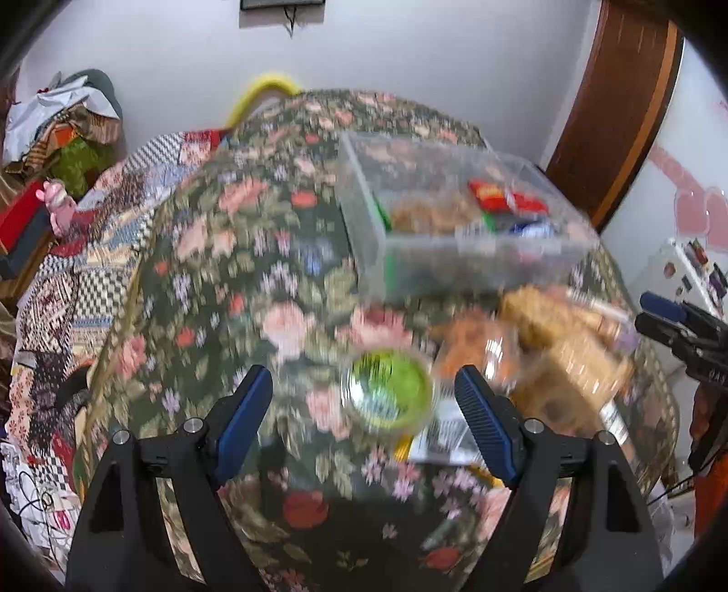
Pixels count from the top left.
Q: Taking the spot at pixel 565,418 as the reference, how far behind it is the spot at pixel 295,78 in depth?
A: Around 94.9 cm
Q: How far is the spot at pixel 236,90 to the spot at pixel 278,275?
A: Around 141.7 cm
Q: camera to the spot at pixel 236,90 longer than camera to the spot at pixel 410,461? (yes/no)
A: Yes
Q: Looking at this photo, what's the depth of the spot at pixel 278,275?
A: Around 22.2 cm
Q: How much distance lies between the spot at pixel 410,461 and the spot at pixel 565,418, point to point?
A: Around 10.3 cm
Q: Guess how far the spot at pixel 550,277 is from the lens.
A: Around 25.8 cm
